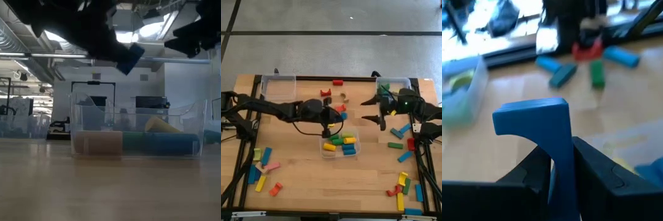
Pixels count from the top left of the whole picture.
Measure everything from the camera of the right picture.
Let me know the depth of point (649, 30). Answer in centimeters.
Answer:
approx. 48 centimeters
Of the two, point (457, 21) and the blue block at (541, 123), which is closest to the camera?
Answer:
the blue block at (541, 123)
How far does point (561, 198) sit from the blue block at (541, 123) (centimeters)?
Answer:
approx. 3 centimeters
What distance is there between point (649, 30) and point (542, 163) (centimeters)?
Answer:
approx. 51 centimeters
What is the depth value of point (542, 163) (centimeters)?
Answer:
approx. 7 centimeters
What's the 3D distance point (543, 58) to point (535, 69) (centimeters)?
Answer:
approx. 3 centimeters
